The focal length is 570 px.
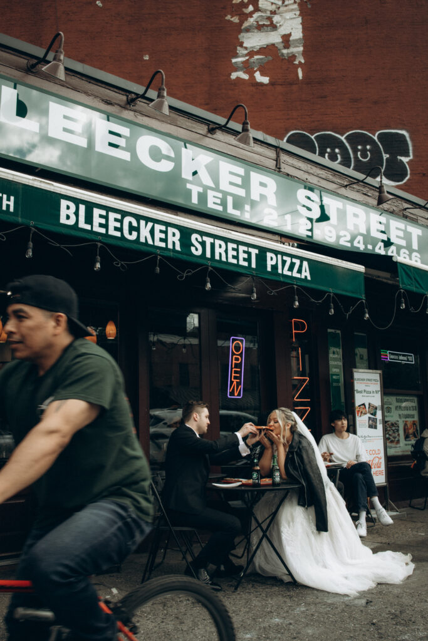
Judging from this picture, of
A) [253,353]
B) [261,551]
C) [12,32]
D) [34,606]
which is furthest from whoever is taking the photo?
[12,32]

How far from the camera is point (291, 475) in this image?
504 cm

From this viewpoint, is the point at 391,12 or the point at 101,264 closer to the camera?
the point at 101,264

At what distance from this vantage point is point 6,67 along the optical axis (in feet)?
17.9

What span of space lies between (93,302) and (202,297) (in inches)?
55.3

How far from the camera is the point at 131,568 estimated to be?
5383 mm

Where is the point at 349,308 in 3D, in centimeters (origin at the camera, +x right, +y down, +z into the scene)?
(207, -18, 866)

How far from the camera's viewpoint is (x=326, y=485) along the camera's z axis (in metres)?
5.20

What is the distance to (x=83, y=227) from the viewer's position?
15.7ft

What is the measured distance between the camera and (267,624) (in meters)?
3.88

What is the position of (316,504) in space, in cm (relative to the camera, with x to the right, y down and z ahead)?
(88, 158, 488)

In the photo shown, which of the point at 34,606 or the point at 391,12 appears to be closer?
the point at 34,606

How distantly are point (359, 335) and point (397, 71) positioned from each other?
10182 mm

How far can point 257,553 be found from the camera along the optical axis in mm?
5152

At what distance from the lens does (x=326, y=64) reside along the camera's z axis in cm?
1536

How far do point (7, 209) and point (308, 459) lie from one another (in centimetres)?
328

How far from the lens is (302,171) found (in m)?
8.18

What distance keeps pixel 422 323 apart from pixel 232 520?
6451 millimetres

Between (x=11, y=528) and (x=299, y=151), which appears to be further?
(x=299, y=151)

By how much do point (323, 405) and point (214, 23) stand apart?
11.3 metres

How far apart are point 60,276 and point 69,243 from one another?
23.6 inches

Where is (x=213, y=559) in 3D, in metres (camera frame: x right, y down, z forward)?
(-0.01, 2.00, 4.74)

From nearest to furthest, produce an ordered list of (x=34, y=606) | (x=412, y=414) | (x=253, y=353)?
(x=34, y=606)
(x=253, y=353)
(x=412, y=414)
